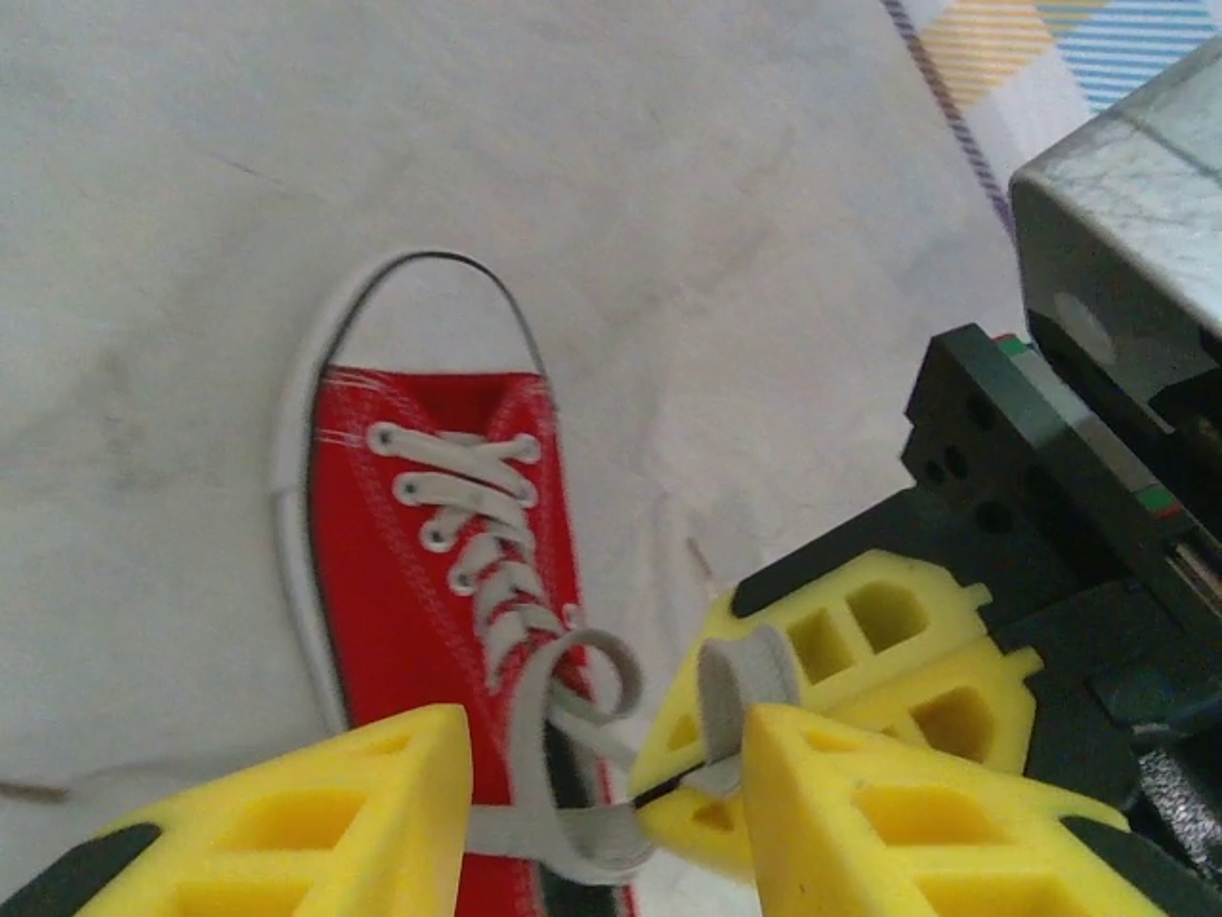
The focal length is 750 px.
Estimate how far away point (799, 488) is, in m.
0.367
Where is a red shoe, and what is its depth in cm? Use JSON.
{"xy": [422, 514], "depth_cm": 21.7}
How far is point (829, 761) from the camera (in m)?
0.074
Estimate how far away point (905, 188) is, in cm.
54.6
